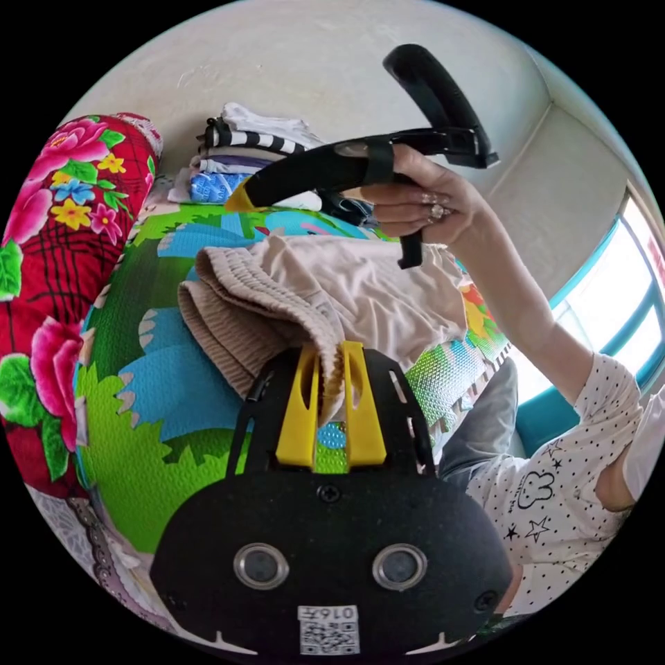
(1) Estimate the camera's range to the spot at pixel (205, 361). Give it in metres. Answer in JSON.
Solution: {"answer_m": 0.181}
(2) How far apart, point to point, are the spot at pixel (425, 393) and the spot at pixel (389, 438)? Give it in metres. Answer in JSON.
Solution: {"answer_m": 0.275}
(3) Say how far the spot at pixel (165, 307) is from the spot at pixel (205, 361). Give it in metres. Answer in JSON.
Solution: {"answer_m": 0.098}
(4) Would the spot at pixel (367, 217) be more than 0.89 m from the camera in this shot? Answer in JSON.
Solution: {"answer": false}
(5) Work out how far the spot at pixel (210, 445) is from the spot at pixel (371, 446). Give it in metres. Answer in JSON.
Solution: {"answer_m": 0.159}
(6) Is the spot at pixel (165, 307) farther from the camera than the spot at pixel (425, 393), or is it the other way around? Answer in JSON.
Solution: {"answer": "spot at pixel (425, 393)"}
(7) In terms of distance from the camera, does the spot at pixel (210, 445) exceed the spot at pixel (389, 438)? Answer in JSON.
Solution: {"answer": true}
